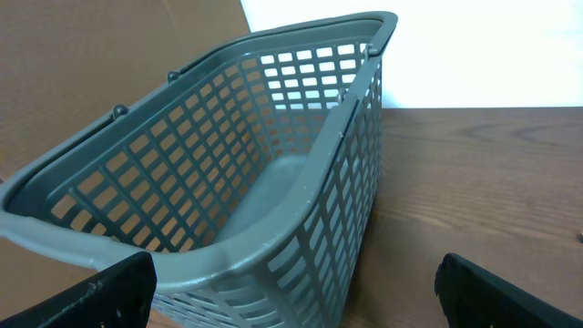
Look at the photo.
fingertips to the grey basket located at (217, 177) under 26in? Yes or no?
yes

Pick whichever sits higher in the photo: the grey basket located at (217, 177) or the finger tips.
the grey basket located at (217, 177)

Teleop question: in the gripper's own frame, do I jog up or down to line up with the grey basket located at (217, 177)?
down

